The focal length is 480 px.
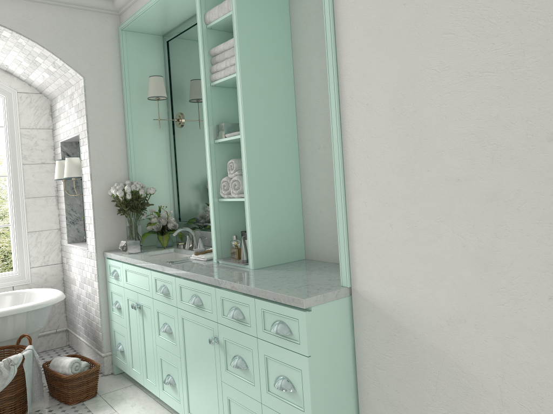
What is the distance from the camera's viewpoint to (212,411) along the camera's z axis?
117 inches

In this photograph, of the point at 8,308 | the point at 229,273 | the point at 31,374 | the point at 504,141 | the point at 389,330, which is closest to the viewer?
the point at 504,141

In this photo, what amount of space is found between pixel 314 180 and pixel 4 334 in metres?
3.02

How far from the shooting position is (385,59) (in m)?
2.14

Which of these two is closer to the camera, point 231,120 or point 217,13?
point 217,13

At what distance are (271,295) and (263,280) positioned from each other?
28 centimetres

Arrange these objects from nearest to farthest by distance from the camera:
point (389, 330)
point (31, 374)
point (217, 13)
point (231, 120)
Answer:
point (389, 330), point (217, 13), point (231, 120), point (31, 374)

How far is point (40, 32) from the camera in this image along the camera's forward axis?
4.15m

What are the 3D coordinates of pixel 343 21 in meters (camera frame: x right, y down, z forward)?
(0.33, -0.80, 2.32)

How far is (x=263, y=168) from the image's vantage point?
3.09 m

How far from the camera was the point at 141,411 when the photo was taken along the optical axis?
3648mm

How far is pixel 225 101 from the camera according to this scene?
3459 mm

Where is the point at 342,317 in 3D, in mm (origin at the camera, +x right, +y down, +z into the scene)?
(324, 647, 2361)

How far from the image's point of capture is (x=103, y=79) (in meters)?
4.47

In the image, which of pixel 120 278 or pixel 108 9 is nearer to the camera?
pixel 120 278

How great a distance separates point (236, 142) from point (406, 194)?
5.49 ft

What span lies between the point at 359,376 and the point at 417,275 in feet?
2.19

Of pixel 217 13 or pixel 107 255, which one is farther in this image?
pixel 107 255

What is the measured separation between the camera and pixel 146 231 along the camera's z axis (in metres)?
4.62

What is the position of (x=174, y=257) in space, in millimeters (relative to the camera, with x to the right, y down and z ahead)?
(-932, 643, 4359)

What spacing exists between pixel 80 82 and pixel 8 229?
6.43 meters

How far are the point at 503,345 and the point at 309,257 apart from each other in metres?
1.60

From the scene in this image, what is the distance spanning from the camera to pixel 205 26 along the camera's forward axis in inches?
133
